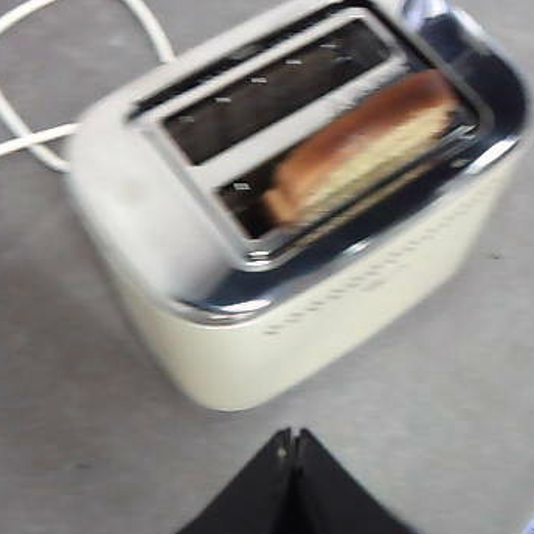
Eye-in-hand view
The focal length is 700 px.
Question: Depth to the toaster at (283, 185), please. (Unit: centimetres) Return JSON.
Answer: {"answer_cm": 33.6}

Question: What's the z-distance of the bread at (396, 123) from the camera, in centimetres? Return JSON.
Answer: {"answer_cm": 33.4}

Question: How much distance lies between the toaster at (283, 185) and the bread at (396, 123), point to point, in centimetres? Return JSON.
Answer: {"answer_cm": 6.1}

